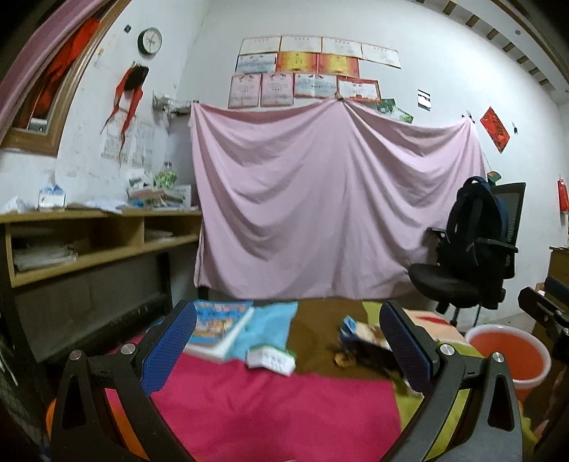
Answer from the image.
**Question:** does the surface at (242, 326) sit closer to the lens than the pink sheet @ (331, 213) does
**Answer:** yes

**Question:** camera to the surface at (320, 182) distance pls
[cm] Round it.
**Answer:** About 114 cm.

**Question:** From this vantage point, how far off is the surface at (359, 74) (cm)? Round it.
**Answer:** The camera is 106 cm from the surface at (359, 74).

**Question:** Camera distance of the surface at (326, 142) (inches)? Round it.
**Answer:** Looks like 44 in.

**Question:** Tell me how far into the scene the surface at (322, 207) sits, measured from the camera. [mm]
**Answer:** About 1154 mm from the camera.

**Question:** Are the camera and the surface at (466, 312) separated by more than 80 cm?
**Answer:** yes

